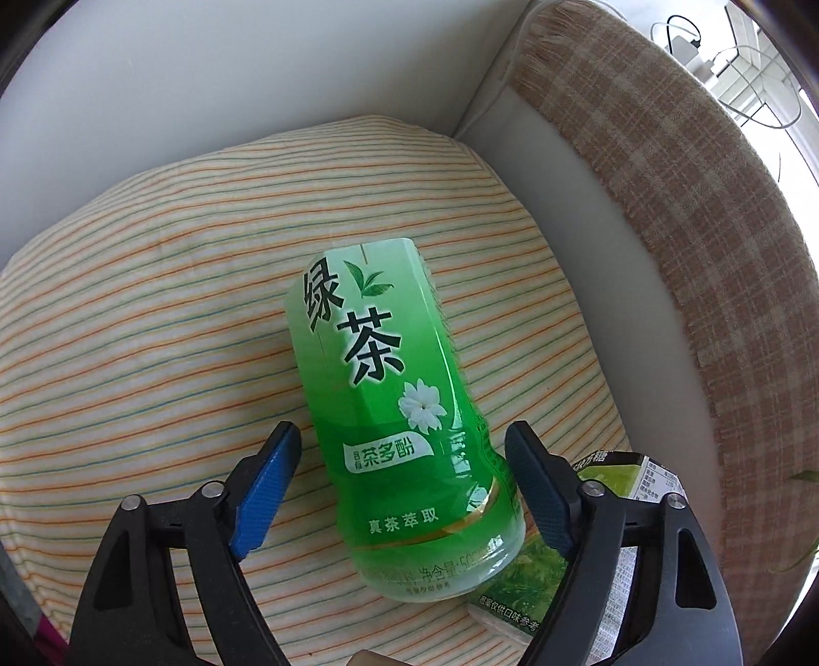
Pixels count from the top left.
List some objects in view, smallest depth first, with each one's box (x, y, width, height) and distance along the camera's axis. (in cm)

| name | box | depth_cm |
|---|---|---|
| green snack container | [286, 239, 239, 363] | 7.6 |
| green snack container | [467, 451, 217, 213] | 9.5 |

